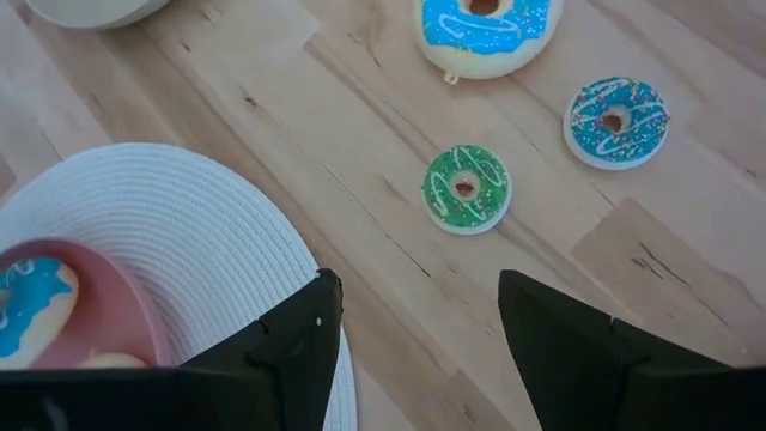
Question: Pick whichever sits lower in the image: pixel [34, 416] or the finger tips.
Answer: pixel [34, 416]

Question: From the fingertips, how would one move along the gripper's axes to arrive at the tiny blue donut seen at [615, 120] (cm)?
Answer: 10.9 to the right, then 3.4 up, then 10.8 forward

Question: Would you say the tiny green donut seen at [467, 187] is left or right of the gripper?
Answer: right

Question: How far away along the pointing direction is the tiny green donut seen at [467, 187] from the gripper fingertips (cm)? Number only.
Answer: 11.6

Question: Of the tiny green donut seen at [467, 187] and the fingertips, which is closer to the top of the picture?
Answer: the tiny green donut seen at [467, 187]

